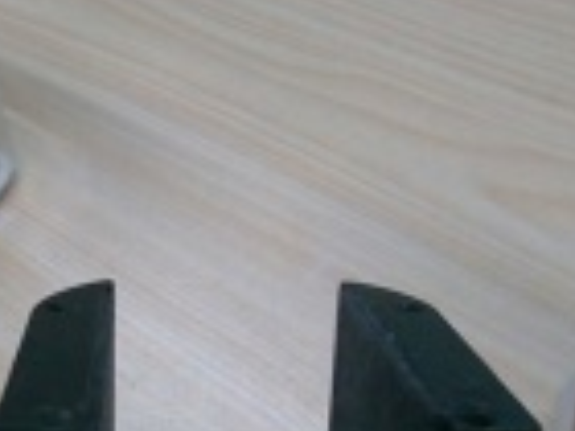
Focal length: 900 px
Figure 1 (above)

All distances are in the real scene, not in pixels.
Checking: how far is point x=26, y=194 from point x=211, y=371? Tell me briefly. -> ~9 cm
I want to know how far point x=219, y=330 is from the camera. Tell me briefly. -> About 24 cm.
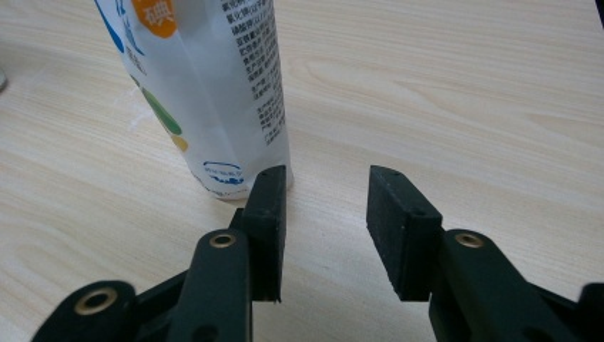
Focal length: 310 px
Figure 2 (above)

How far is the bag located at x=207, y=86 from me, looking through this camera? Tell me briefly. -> About 9 cm.
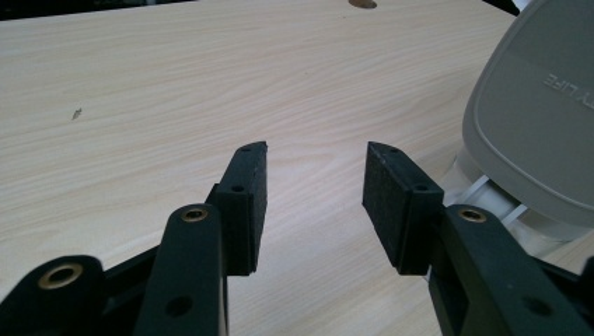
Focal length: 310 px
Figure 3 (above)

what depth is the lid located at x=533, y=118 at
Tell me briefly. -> Approximately 12 cm.
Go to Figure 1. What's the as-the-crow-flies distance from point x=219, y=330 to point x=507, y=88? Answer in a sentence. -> They're about 14 cm apart.
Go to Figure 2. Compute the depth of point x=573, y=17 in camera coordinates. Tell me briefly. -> Somewhere near 27 cm.
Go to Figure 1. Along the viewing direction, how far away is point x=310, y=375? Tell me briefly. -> Maybe 23 cm.
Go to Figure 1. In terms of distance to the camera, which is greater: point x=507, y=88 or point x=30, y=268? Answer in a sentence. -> The farther one is point x=507, y=88.
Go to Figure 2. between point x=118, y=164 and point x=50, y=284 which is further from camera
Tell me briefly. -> Point x=118, y=164, I'd say.
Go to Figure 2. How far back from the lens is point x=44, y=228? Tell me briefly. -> 16 cm or so.
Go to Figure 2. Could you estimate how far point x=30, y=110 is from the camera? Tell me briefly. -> 22 cm from the camera.
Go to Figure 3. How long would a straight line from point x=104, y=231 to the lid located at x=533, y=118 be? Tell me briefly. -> Roughly 25 cm in a straight line.
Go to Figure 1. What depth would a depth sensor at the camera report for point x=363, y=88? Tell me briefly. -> Depth: 32 cm.
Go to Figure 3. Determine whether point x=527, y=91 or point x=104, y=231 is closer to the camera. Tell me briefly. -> Point x=527, y=91, it seems.
